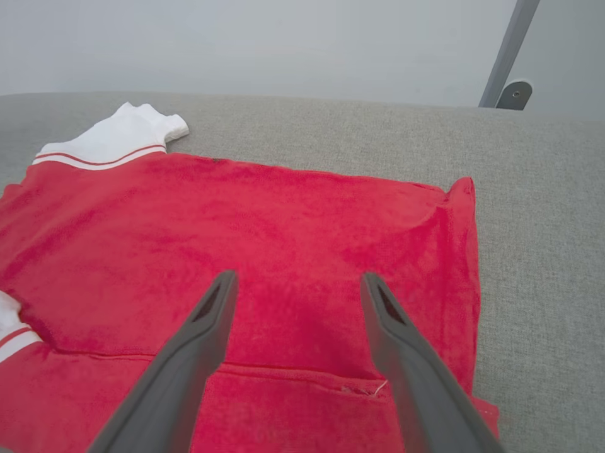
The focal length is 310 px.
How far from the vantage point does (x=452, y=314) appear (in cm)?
19.7

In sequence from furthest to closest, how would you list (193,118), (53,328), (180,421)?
(193,118), (53,328), (180,421)

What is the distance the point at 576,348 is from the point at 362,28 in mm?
472

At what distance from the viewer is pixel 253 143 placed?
31.9 cm

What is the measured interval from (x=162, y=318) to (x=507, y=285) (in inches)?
9.36

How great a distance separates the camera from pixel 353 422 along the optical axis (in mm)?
170

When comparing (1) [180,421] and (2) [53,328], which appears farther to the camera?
(2) [53,328]

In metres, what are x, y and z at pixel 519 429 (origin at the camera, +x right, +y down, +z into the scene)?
(0.118, 0.111, 0.168)

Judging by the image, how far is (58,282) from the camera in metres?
0.244

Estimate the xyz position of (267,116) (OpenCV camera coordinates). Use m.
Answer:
(-0.040, -0.126, 0.351)

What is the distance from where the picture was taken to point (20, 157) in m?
0.355

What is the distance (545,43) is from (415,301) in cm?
53.2

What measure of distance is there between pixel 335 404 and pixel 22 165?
420 millimetres

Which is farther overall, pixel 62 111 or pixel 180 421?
pixel 62 111

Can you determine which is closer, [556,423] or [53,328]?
[556,423]

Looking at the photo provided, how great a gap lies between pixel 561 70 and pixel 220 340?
2.236 ft

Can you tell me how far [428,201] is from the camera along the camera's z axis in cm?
25.0

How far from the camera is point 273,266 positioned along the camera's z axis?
22.9 cm

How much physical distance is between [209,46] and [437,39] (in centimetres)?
37.3

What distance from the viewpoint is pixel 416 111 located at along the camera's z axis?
1.118ft

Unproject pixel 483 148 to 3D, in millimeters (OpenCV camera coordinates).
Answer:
(168, -73, 291)

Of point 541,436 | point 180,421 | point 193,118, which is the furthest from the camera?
point 193,118

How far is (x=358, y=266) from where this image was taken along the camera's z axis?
22.3 cm
